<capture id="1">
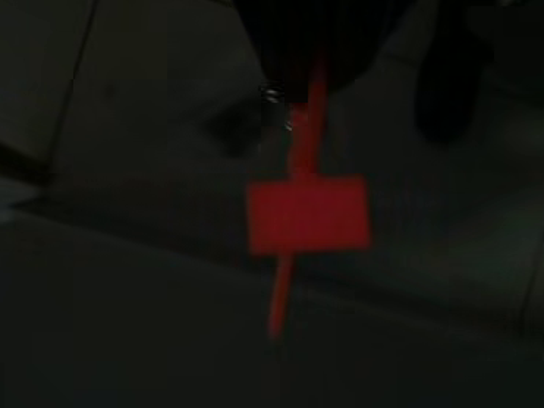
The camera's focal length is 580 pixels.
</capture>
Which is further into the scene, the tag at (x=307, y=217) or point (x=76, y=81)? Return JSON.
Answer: {"estimate": "point (x=76, y=81)"}
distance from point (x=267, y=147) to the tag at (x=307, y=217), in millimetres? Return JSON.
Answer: {"estimate_mm": 554}
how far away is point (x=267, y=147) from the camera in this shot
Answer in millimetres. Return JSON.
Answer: {"estimate_mm": 665}
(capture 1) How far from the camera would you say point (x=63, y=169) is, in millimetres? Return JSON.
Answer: {"estimate_mm": 651}
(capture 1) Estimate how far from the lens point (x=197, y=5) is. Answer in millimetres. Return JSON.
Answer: {"estimate_mm": 643}
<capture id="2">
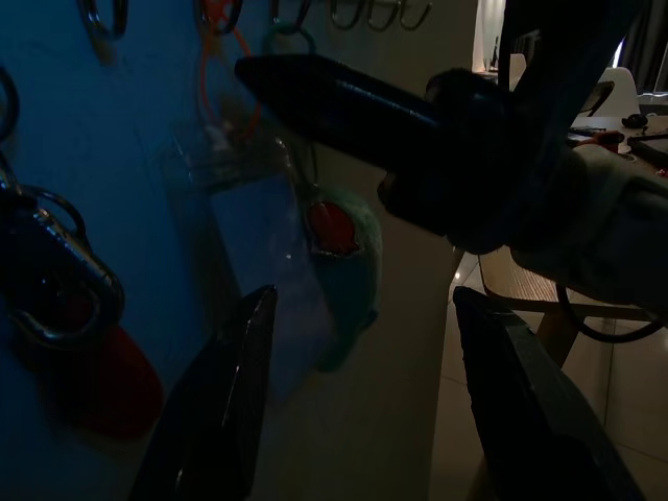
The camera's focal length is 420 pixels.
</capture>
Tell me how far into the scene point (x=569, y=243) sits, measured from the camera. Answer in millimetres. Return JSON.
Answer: {"estimate_mm": 175}
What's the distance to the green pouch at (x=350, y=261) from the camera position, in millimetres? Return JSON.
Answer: {"estimate_mm": 204}
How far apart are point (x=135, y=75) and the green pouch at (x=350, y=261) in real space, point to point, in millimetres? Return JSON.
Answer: {"estimate_mm": 119}
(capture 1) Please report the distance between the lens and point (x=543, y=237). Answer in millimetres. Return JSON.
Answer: {"estimate_mm": 708}
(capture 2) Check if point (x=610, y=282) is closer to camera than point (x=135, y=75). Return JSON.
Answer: {"estimate": false}
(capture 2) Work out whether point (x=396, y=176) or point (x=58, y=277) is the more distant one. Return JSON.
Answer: {"estimate": "point (x=396, y=176)"}
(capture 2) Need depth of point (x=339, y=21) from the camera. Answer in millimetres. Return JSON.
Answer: {"estimate_mm": 202}
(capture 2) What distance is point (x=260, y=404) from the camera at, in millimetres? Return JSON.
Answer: {"estimate_mm": 90}
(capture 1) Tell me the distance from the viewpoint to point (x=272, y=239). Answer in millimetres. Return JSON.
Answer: {"estimate_mm": 115}
